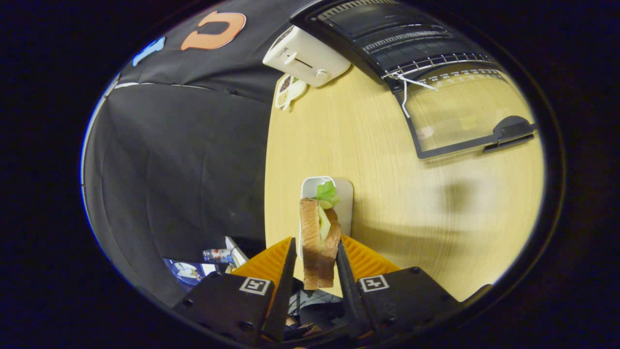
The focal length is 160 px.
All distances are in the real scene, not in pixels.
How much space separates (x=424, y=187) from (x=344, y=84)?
288 mm

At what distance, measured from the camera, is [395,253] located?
144 millimetres

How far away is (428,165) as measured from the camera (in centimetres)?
14.9

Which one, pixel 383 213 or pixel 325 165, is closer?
pixel 383 213

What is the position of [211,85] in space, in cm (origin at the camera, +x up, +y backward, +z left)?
(49.5, -48.0, 48.8)

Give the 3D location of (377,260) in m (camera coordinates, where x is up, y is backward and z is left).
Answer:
(-0.068, -0.090, -0.045)

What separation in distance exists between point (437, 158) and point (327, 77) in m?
0.288

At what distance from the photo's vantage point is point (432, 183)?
0.141 m

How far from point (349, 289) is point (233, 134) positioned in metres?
0.769

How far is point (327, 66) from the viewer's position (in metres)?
0.242

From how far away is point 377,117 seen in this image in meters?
0.218

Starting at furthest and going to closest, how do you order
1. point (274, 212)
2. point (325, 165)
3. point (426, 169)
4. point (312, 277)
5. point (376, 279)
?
point (274, 212) > point (325, 165) > point (426, 169) > point (312, 277) > point (376, 279)

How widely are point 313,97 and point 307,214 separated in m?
0.343

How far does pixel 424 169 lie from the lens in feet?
0.499

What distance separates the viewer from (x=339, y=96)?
285 millimetres

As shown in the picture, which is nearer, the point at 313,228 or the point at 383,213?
the point at 313,228

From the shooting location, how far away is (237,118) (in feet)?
2.089

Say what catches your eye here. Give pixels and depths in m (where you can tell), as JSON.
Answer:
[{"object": "small white tray", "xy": [344, 206], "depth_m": 0.194}, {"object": "plastic bottle", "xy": [218, 254]}, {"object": "white toaster", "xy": [305, 56]}, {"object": "sandwich", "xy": [317, 242], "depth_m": 0.117}, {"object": "toaster oven", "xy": [387, 34]}, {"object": "wire rack", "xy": [435, 62]}]
